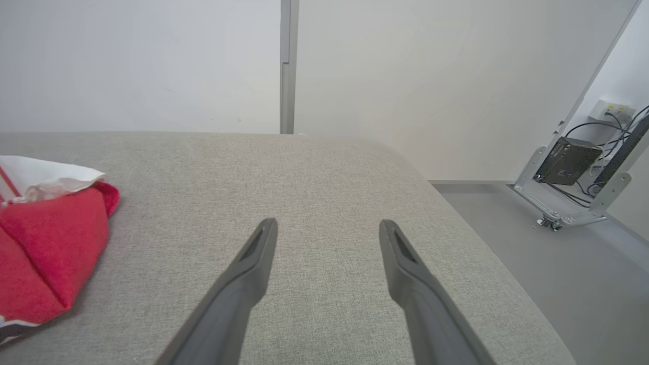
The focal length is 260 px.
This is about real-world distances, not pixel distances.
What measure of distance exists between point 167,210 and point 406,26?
27.85 inches

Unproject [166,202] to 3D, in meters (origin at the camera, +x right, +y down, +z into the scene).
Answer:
(-0.165, 0.021, 0.266)

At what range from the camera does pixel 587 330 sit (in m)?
0.62

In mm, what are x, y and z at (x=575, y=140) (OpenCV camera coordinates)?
(1193, -201, 1194)

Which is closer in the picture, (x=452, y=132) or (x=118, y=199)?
(x=118, y=199)

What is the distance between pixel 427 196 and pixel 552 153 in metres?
1.24

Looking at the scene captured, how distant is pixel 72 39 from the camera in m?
0.52

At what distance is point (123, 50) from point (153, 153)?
36.3cm

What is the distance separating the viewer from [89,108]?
0.59 meters

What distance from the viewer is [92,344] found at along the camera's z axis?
0.509 ft

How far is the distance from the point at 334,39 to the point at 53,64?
0.62 m

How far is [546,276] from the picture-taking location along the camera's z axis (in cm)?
76.8

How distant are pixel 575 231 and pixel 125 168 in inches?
56.00

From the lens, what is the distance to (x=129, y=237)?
0.22m

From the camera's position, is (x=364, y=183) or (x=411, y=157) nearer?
(x=364, y=183)

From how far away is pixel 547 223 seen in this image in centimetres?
97.5

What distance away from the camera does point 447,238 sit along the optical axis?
0.30 m

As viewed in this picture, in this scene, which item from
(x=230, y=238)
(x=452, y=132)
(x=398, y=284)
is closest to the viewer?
(x=398, y=284)

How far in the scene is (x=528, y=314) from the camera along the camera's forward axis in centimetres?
23.2

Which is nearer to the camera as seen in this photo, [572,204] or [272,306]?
[272,306]

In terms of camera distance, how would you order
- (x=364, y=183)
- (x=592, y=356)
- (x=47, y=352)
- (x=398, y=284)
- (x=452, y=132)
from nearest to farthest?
(x=398, y=284)
(x=47, y=352)
(x=364, y=183)
(x=592, y=356)
(x=452, y=132)

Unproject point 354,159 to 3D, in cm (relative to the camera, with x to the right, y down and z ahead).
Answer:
(4.8, -3.7, 42.6)

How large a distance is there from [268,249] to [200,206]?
0.21 meters
